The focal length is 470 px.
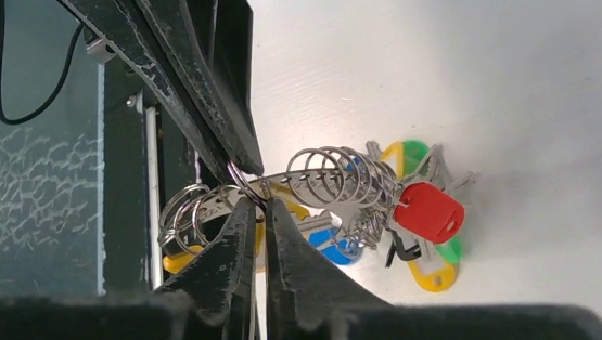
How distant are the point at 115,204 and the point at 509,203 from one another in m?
0.33

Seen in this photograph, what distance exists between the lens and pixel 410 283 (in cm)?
28.1

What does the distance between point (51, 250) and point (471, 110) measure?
41.2 centimetres

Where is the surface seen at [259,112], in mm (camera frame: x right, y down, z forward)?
(-33, -46, 367)

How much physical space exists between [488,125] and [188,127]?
197 millimetres

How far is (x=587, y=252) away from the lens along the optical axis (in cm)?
24.2

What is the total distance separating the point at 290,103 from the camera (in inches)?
13.94

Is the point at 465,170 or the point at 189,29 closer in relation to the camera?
the point at 189,29

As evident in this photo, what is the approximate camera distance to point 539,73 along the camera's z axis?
270 mm

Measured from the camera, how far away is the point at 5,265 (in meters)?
0.49

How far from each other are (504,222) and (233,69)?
0.580ft

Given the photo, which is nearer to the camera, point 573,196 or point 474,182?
point 573,196

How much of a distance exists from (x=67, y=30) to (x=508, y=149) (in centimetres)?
50.1

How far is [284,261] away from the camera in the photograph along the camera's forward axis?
9.3cm

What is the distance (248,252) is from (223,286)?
18 mm

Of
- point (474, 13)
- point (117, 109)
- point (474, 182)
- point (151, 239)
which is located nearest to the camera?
point (474, 182)

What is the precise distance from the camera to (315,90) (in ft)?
1.13

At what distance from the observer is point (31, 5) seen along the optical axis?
59.7cm

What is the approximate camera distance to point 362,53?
33.1 cm

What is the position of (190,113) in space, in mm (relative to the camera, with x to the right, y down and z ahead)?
(-35, -18, 142)

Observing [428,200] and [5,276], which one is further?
[5,276]

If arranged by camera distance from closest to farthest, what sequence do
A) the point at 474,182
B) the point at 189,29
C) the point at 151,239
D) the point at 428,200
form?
the point at 189,29 → the point at 428,200 → the point at 474,182 → the point at 151,239

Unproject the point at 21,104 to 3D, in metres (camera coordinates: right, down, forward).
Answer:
(-0.350, -0.082, 0.553)
